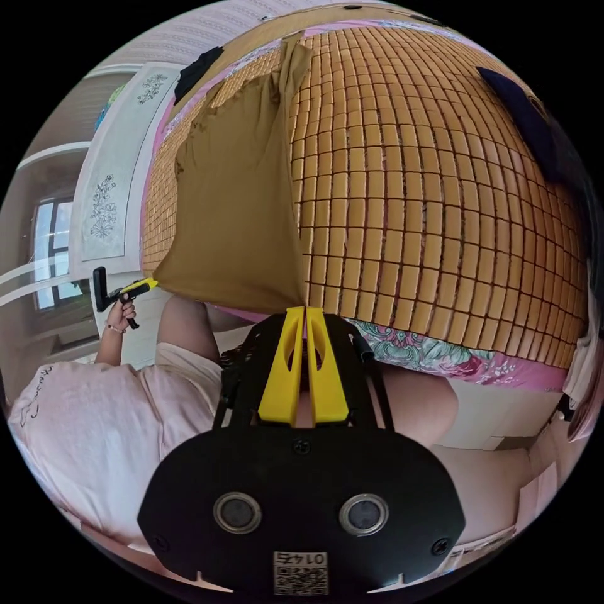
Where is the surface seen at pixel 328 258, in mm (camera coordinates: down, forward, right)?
(-67, 234, 39)

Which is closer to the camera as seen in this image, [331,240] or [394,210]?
[394,210]

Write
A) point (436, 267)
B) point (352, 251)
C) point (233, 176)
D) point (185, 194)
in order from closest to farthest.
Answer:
point (436, 267), point (352, 251), point (233, 176), point (185, 194)

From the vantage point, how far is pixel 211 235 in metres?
0.352

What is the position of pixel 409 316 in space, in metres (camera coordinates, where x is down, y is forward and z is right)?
(0.011, 0.191, 0.134)

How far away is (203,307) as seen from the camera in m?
0.526

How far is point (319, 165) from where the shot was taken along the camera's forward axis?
0.682ft

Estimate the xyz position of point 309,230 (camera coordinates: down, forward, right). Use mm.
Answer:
(-109, 238, 14)

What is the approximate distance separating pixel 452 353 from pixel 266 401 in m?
0.237

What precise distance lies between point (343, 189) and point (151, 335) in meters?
1.648

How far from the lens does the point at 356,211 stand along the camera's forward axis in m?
0.199

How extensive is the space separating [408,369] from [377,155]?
0.991 feet

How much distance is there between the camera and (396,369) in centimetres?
23.8

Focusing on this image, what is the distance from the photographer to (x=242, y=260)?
0.313m

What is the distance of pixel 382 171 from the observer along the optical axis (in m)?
0.169

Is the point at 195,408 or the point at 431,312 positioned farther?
the point at 195,408

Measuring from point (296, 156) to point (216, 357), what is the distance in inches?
19.99

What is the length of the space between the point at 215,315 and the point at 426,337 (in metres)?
0.543

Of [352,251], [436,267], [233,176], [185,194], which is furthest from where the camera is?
[185,194]

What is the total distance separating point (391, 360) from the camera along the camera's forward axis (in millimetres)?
232

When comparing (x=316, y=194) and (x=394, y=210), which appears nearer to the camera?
(x=394, y=210)

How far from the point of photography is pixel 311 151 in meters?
0.208

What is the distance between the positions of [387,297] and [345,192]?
5.79 inches
